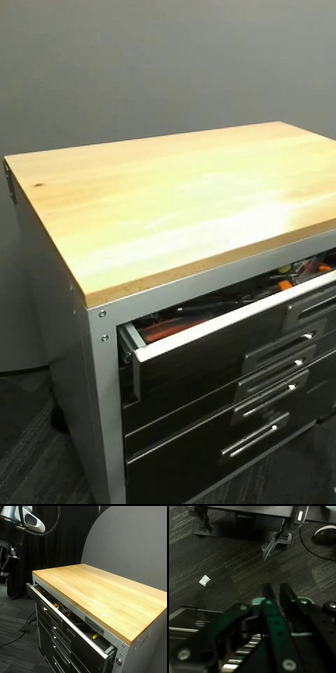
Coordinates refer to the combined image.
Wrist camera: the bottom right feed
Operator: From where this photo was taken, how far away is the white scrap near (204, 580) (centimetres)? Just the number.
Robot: 116
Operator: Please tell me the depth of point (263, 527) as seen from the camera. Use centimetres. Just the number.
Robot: 109
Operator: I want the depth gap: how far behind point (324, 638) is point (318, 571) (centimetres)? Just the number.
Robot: 113
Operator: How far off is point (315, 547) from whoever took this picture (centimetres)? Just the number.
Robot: 121
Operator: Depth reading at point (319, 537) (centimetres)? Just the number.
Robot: 116
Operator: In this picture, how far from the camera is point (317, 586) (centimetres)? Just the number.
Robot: 123
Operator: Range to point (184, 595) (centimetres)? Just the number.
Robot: 116
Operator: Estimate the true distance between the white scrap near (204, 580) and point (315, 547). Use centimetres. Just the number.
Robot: 82
